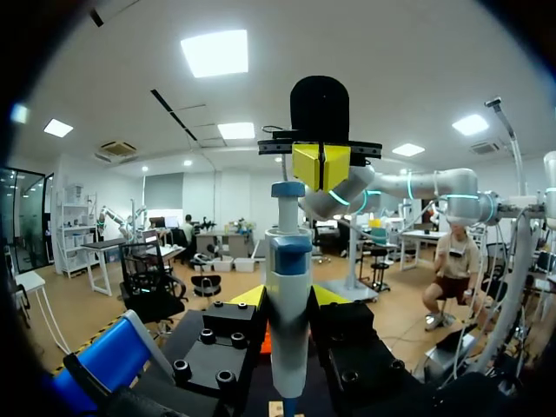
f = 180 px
Point [399, 238] is how far from the camera?
a) 2.29 m b) 0.76 m c) 3.96 m d) 1.32 m
Answer: c
Can you tell me which is farther away, point [352, 130] or point [267, 101]?
a) point [352, 130] b) point [267, 101]
Answer: a
Tell me by how much point [157, 167] is farther from the camera than point [168, 102].
a) 2.40 m b) 0.95 m c) 1.51 m
Answer: a
How far back from the lens is point [222, 227]?
a) 23.06 m b) 49.06 m c) 5.09 m d) 10.83 m
Answer: c
What is the distance between the camera and point [168, 289]?
a) 1.31 m b) 2.06 m
Answer: b
